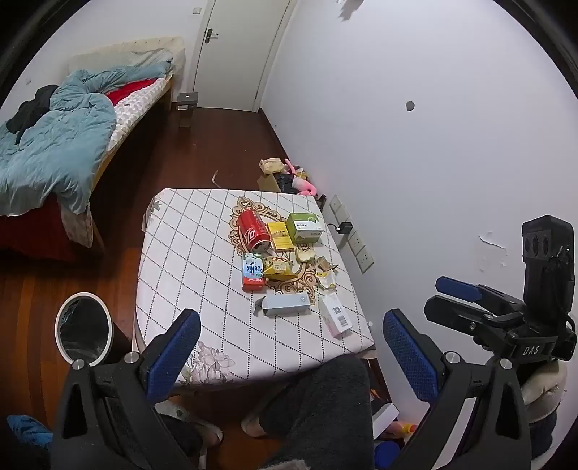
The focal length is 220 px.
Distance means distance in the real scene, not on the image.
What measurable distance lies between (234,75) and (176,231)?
240.2 cm

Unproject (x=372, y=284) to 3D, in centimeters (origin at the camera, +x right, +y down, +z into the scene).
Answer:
(36.0, 17.3, 92.5)

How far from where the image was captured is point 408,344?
0.083m

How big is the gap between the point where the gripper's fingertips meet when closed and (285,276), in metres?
0.399

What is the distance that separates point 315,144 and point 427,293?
1.095m

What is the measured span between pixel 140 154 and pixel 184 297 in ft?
4.905

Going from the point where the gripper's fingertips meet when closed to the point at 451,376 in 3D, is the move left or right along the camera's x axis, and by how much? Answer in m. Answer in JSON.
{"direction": "right", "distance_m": 0.058}

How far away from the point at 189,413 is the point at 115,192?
1.275 m

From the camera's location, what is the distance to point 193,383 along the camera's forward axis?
0.346 meters

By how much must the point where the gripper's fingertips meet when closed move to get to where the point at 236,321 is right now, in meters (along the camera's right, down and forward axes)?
(-0.120, 0.133, 0.325)

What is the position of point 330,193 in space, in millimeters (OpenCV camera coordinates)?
(218, -288, 1191)

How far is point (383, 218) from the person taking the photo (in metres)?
0.861

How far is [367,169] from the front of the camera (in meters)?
0.921

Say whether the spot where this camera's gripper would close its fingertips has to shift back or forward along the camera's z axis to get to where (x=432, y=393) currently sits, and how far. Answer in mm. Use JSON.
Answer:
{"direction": "back", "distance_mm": 75}

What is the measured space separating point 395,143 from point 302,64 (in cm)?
129.8

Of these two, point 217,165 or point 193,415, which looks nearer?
point 193,415

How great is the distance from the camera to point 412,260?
0.733m

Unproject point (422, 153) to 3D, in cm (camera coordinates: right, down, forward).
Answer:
(47.7, -33.3, 64.8)

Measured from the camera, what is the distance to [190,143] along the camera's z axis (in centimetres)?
157.8

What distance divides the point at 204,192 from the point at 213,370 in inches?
20.61

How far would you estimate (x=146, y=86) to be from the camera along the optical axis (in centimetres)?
115.2

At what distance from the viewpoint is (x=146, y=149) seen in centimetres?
136.3

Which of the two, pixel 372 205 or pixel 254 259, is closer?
pixel 254 259

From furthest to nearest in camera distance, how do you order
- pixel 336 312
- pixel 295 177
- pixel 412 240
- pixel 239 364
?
pixel 295 177, pixel 412 240, pixel 336 312, pixel 239 364

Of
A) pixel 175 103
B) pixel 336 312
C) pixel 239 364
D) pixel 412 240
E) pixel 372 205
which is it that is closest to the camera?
pixel 239 364

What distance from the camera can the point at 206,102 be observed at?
2.126 m

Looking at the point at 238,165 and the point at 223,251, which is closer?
the point at 223,251
